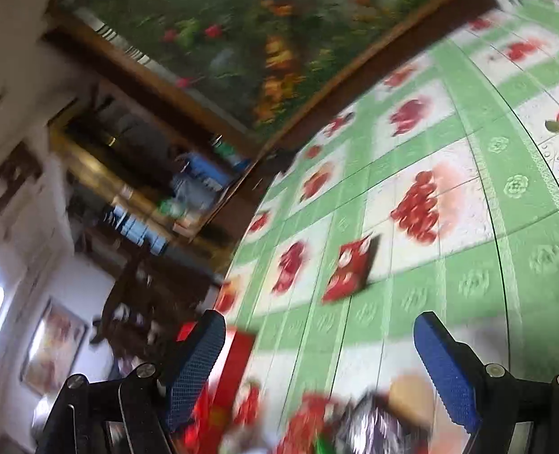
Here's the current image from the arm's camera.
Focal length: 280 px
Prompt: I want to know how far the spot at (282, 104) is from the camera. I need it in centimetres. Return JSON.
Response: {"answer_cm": 135.2}

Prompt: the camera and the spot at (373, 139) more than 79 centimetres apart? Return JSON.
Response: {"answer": false}

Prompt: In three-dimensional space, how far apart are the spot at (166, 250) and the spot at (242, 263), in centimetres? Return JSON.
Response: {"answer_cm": 349.2}

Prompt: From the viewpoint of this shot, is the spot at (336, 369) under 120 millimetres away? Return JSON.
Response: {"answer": false}

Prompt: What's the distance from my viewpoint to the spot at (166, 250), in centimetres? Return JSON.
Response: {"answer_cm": 370.0}

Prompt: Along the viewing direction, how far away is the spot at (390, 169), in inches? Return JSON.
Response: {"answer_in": 12.2}

